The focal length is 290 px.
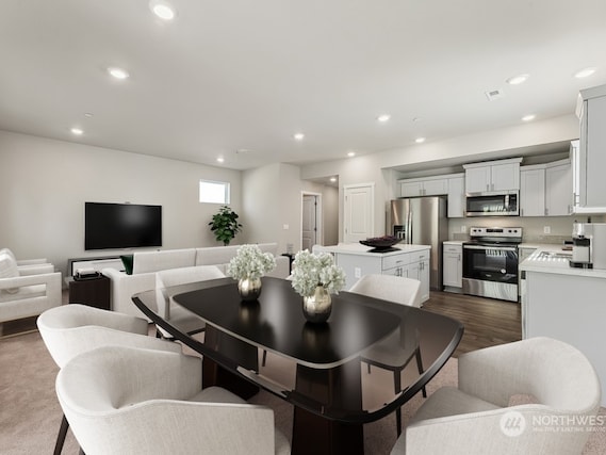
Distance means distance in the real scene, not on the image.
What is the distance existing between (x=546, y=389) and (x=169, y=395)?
1.42 metres

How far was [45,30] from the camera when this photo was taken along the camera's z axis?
2130mm

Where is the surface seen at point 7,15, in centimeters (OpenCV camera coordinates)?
(-213, -153, 197)

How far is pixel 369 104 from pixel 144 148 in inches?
176

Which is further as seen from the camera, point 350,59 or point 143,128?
point 143,128

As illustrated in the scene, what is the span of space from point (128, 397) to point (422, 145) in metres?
5.67

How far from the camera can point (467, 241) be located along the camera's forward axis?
219 inches

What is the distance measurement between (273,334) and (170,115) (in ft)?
12.3

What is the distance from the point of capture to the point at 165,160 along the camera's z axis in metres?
6.40

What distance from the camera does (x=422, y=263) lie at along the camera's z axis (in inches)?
170

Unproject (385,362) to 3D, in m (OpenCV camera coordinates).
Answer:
(0.29, 0.48, 1.04)

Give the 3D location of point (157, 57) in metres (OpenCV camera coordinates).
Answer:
(-1.31, -1.52, 2.51)

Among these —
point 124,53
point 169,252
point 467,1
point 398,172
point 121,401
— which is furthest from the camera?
point 398,172

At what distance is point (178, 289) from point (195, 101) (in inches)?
98.2

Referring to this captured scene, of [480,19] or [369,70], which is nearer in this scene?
[480,19]

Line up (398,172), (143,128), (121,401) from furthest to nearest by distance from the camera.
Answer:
1. (398,172)
2. (143,128)
3. (121,401)

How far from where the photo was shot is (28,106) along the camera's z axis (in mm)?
3510

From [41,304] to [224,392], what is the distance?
124 inches

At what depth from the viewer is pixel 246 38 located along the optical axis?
2.31 metres

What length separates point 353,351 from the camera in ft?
3.64

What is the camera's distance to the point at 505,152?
4777 mm

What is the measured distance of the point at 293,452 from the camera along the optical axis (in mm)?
1191
